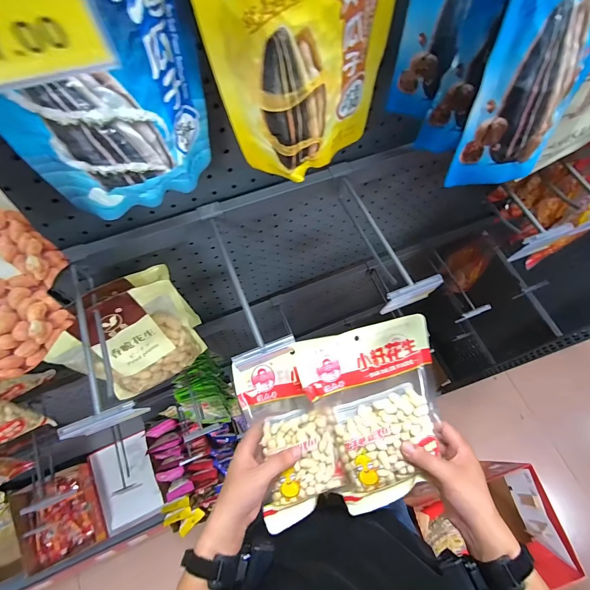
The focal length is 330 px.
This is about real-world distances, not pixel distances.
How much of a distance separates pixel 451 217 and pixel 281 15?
632 millimetres

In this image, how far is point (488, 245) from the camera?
2.653 feet

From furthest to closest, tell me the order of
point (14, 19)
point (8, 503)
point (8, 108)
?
1. point (8, 503)
2. point (8, 108)
3. point (14, 19)

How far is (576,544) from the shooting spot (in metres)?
1.208

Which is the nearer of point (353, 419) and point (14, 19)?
point (14, 19)

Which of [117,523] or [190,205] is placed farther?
[117,523]

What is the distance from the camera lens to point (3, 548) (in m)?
1.072

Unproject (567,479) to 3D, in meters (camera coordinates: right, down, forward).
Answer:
(1.159, 0.788, 1.294)

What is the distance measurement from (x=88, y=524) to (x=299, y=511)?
3.477 feet

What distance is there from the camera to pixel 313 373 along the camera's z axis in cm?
43.4

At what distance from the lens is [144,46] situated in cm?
22.6

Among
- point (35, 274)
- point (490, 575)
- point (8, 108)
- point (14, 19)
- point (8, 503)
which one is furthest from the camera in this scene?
point (8, 503)

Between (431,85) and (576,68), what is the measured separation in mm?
116

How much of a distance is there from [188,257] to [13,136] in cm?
26.3

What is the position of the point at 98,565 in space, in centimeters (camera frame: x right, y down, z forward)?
(-70.0, 97.4, 112.8)

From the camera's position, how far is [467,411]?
1.472 meters

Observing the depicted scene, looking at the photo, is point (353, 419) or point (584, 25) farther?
point (353, 419)

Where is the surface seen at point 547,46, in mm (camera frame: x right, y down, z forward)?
(173, -167, 237)

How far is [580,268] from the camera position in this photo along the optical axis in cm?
76.1

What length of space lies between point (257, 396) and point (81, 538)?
1.115m

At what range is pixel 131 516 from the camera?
1.161m

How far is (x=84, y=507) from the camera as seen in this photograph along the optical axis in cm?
110.8

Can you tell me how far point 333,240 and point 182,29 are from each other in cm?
42.5
